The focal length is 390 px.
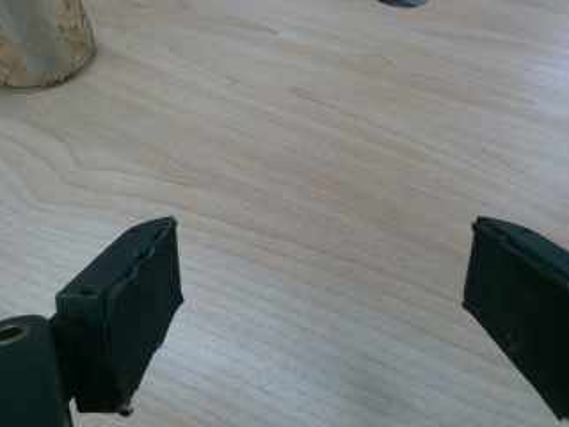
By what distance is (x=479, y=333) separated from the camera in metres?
0.156

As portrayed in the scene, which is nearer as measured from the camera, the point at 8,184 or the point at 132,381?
the point at 132,381

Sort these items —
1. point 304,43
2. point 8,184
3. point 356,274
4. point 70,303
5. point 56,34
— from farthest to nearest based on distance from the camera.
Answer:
point 304,43, point 56,34, point 8,184, point 356,274, point 70,303

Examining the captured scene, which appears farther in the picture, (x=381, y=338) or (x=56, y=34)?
(x=56, y=34)

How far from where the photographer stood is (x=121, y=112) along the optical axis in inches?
8.80

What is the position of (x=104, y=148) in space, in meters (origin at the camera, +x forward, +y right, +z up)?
(0.207, -0.096, 0.035)

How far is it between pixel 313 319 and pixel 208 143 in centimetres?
11.1

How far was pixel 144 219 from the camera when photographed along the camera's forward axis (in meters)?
0.182

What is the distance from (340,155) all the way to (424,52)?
12.1 centimetres

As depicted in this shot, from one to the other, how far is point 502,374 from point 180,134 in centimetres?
18.9

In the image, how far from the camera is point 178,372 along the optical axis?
5.67 inches

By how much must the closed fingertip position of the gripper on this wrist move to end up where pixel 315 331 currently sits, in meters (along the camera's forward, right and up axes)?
(0.042, 0.002, -0.041)

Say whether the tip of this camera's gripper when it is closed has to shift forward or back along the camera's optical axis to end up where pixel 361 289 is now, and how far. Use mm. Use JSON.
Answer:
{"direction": "forward", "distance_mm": 53}

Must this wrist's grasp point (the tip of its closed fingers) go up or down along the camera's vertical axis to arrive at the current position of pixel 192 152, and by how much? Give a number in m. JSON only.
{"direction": "up", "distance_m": 0.039}

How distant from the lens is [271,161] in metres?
0.206

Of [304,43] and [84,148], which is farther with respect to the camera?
[304,43]

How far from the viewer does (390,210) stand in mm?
189

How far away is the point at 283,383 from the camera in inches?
5.62

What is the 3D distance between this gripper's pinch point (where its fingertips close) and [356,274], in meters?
0.064

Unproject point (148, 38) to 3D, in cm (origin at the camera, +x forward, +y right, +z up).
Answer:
(26.7, -9.4, 12.1)

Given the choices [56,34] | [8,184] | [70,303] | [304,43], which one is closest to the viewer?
[70,303]

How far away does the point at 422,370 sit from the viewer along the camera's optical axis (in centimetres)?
14.7

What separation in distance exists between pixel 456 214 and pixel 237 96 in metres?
0.141

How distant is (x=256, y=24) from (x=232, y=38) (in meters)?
0.026

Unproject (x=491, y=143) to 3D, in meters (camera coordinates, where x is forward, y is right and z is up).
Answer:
(0.218, 0.118, 0.040)

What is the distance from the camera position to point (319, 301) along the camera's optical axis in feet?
0.530

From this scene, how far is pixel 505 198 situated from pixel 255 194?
0.420ft
